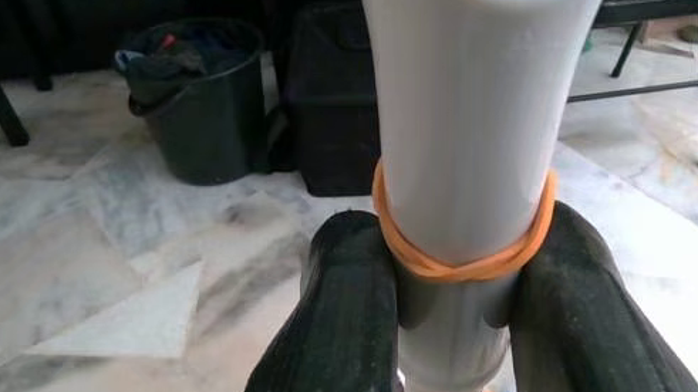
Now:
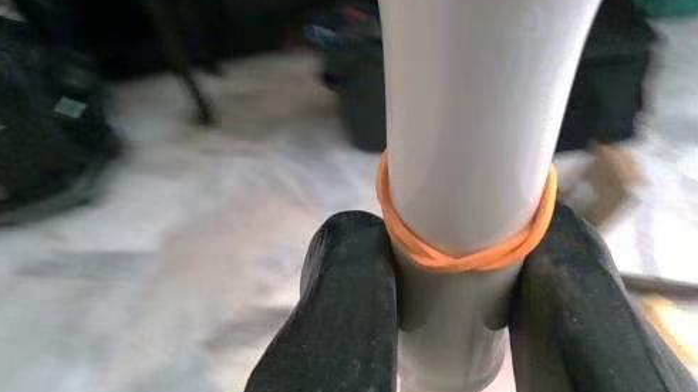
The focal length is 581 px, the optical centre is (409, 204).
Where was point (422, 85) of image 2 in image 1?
moved
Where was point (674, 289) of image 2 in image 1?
hidden
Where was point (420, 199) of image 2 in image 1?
moved
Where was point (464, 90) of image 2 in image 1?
moved
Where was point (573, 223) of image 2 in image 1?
on the gripper
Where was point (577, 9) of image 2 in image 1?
on the gripper
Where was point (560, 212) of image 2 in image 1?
on the gripper
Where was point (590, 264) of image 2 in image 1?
on the gripper
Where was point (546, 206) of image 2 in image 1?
on the gripper
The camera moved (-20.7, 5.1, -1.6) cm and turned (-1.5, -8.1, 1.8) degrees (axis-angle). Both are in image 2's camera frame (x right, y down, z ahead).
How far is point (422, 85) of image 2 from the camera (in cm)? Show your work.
Same point in image 1: it moved, so can't triangulate
Estimated depth ~ 6.3 cm
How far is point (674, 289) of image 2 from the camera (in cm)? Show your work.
Same point in image 1: hidden, so can't triangulate
Estimated depth ~ 94.5 cm
